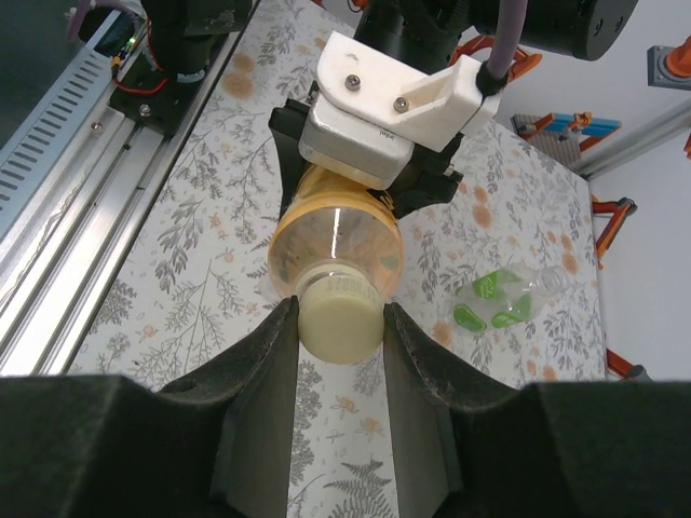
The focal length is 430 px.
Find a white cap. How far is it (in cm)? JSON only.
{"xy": [341, 307], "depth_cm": 14.0}
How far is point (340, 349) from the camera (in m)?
0.146
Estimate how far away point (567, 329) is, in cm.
67.2
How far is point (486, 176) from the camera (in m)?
0.711
